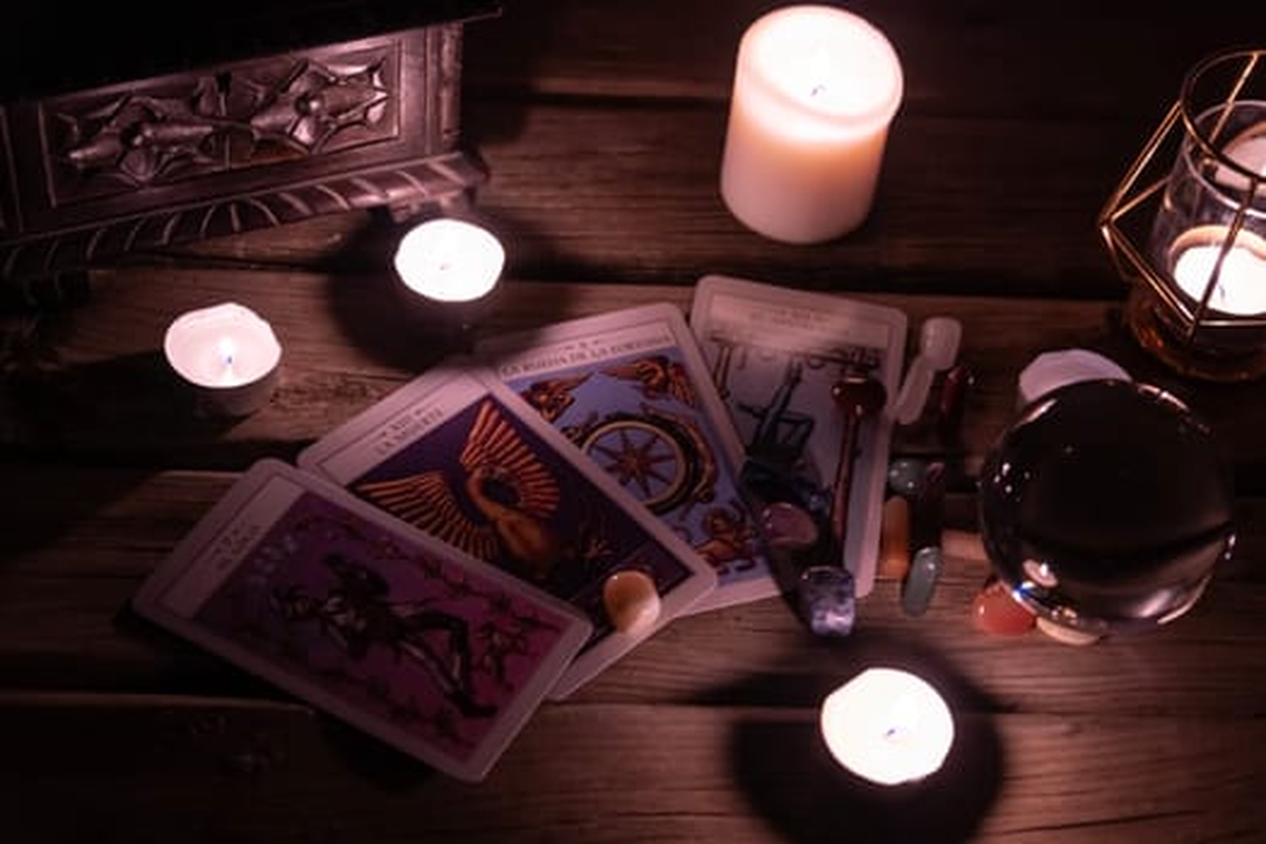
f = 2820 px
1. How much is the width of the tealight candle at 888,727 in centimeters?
I'd put it at 3.8 centimetres.
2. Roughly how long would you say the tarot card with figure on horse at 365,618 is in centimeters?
Best guess, 11.7 centimetres.
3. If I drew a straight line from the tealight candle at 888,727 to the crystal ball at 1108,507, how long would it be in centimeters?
They're about 11.6 centimetres apart.
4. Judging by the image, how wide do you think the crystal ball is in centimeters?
It's about 6.7 centimetres across.
